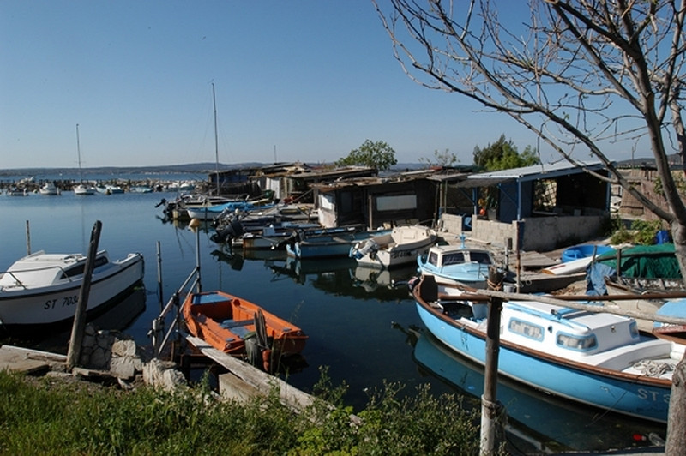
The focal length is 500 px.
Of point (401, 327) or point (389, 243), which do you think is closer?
point (401, 327)

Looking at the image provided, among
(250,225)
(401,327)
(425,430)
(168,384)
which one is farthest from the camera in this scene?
(250,225)

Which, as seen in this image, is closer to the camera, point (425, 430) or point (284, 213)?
point (425, 430)

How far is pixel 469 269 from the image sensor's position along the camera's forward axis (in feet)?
58.6

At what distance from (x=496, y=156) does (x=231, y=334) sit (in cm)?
4042

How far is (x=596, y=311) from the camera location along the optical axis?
4.27 metres

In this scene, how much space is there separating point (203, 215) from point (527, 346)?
121 ft

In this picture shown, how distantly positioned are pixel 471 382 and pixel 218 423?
7766mm

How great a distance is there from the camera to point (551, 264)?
19.1 m

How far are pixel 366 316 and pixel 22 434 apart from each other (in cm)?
1290

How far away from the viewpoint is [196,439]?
5512mm

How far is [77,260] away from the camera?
17.8 meters

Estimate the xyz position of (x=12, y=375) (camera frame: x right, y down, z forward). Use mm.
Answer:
(-5464, 2445, 8219)

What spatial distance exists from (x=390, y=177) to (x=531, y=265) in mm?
16981

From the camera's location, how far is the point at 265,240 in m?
31.1

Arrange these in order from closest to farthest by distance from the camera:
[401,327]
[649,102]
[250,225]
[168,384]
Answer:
[649,102]
[168,384]
[401,327]
[250,225]

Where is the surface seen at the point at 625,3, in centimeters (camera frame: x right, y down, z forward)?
(197, -157, 346)

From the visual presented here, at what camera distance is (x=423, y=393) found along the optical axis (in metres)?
6.49

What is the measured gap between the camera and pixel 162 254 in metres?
31.1

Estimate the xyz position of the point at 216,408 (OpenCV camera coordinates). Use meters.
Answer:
(-1.64, 2.34, 6.44)

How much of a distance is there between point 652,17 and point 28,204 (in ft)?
269

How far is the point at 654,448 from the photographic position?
6.19 metres
